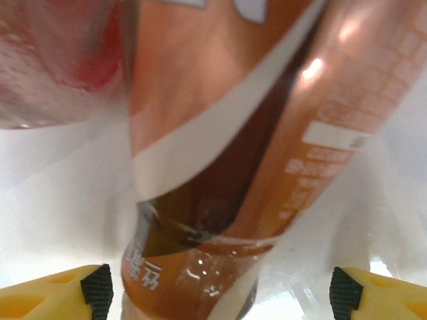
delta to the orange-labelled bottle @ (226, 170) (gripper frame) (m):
right 0.001, then up 0.047, then back 0.016
